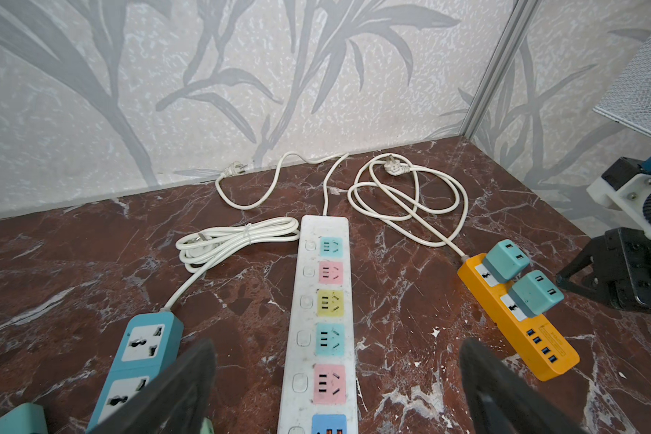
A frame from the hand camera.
If the gripper's shell got scuffed by the teal plug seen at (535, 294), which side, left or right in the camera's view, would the scuff least likely be on? Answer in JSON. -> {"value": "left"}
To place a cup beside the white power strip seen at (320, 399) on the side away from the blue power strip seen at (148, 347), should it go right or left of the white power strip seen at (320, 399) in the image? Answer in JSON. -> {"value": "right"}
Suppose the image is rotated 180 degrees. Which of the teal plug or the white power strip seen at (320, 399) would end up nearer the bottom edge? Answer in JSON. -> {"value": "the teal plug"}
Which thirds line would the teal plug have to cross the centre of the frame to reach: left or right? Answer in JSON. -> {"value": "left"}
If the arm jogs its gripper a bit to the left in the camera image, does that move it toward or away from the blue power strip seen at (148, 347)? Answer in JSON. -> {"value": "toward"}
